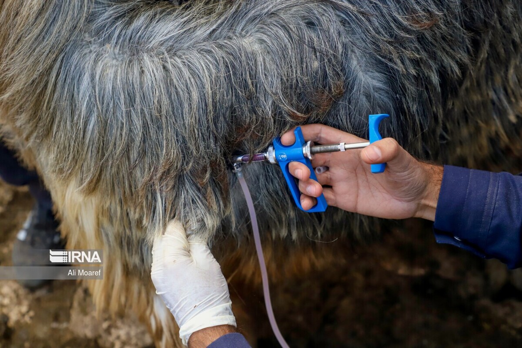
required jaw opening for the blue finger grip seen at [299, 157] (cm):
3.3
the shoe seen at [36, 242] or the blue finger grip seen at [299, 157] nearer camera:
blue finger grip
